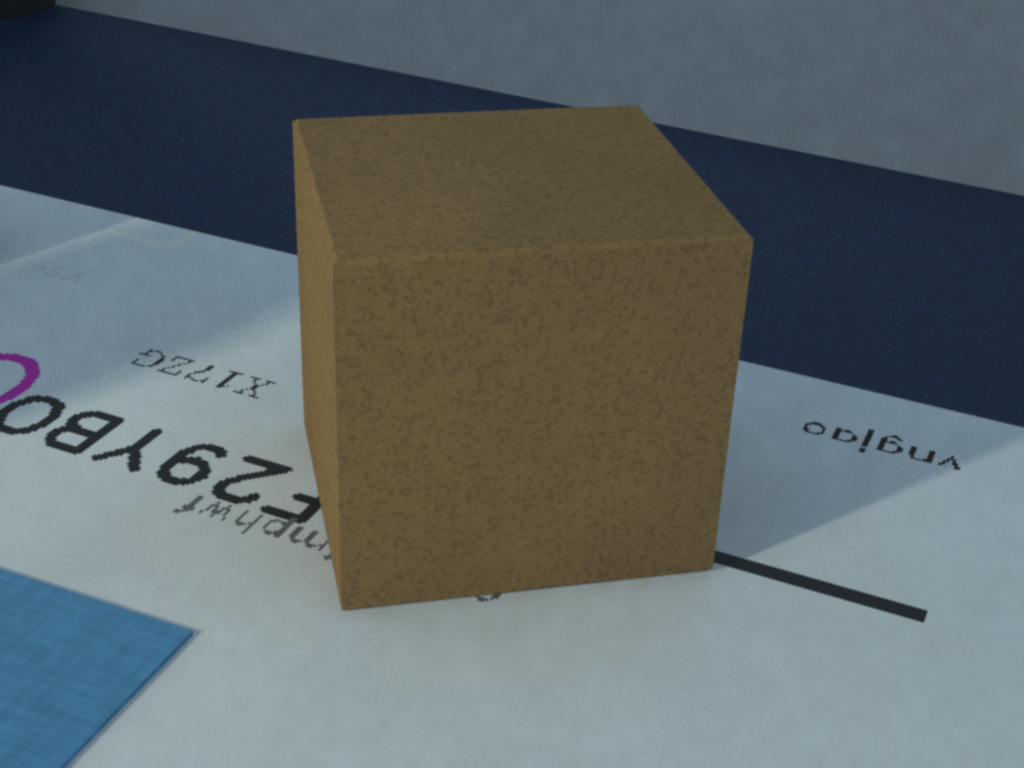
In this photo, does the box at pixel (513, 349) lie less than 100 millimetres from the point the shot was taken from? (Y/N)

N

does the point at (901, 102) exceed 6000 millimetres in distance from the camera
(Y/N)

N

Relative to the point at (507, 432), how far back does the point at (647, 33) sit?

2565 millimetres

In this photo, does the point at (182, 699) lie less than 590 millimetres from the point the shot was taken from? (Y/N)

Y

